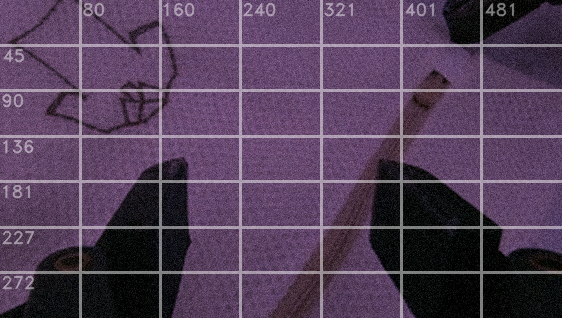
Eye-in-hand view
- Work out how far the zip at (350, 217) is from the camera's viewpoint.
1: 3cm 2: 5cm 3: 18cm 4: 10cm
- 3
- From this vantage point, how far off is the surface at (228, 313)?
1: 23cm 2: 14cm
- 2
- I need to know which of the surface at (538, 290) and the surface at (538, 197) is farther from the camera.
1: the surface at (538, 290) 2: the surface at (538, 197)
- 2
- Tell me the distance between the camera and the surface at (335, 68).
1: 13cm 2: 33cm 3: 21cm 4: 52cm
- 3
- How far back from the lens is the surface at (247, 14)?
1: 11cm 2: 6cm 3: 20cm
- 3
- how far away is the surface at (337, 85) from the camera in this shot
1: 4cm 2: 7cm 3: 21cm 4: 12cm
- 3
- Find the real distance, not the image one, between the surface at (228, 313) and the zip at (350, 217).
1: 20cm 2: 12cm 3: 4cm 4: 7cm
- 4
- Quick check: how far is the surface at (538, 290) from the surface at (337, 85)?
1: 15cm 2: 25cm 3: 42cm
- 1
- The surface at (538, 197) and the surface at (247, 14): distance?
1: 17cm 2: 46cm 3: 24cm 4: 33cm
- 1
